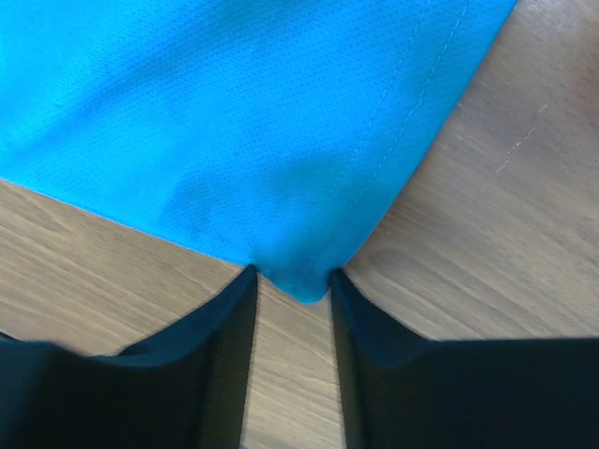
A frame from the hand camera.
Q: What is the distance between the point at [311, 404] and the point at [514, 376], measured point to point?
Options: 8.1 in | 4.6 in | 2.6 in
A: 8.1 in
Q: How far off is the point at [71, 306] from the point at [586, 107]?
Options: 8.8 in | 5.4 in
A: 8.8 in
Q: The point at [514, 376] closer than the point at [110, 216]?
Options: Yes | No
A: Yes
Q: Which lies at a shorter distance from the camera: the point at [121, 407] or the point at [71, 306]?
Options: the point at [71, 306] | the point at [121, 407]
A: the point at [121, 407]
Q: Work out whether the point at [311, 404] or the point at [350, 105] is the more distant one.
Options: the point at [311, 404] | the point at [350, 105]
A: the point at [311, 404]
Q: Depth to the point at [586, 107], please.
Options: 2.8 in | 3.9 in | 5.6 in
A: 3.9 in
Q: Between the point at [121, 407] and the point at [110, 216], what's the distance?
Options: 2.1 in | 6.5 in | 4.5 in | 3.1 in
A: 4.5 in
